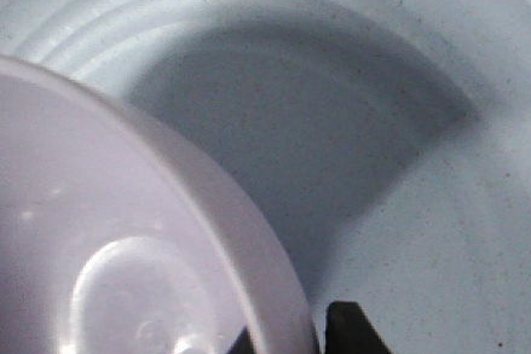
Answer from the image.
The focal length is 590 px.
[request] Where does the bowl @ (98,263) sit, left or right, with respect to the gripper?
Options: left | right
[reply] left
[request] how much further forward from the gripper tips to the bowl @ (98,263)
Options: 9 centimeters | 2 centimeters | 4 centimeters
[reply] 4 centimeters
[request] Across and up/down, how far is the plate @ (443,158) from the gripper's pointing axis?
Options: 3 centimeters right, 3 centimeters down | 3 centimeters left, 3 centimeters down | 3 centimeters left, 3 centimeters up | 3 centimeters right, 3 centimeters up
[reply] 3 centimeters right, 3 centimeters up
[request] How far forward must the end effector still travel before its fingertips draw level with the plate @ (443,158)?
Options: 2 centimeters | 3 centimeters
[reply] 3 centimeters
